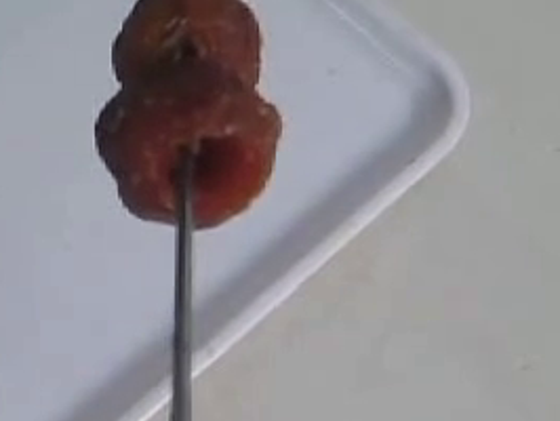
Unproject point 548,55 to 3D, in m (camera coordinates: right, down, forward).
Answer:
(0.102, -0.059, 0.417)

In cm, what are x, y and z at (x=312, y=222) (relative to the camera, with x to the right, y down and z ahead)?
(1.2, 0.4, 37.6)

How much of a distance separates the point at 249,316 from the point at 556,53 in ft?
0.54

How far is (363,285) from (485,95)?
0.09 metres

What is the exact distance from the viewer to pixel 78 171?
378 millimetres

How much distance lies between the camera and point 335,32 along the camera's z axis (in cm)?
41.3

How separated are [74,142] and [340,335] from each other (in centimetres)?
12.1

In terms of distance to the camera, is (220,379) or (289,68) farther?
(289,68)

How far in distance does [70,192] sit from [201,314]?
0.07m

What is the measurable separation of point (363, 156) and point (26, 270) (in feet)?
0.43

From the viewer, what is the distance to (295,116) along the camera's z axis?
1.298ft

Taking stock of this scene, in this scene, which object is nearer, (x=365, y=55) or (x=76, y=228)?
(x=76, y=228)

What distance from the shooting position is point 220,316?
35.6 cm

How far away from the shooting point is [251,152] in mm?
129

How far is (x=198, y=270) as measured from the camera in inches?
14.34

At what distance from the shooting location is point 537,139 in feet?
1.31

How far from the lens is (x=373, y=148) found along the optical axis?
15.45 inches

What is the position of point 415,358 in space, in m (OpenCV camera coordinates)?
(0.046, 0.051, 0.358)

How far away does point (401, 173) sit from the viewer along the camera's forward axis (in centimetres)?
38.0

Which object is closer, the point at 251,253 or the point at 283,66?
the point at 251,253

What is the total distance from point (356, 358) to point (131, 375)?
0.08m
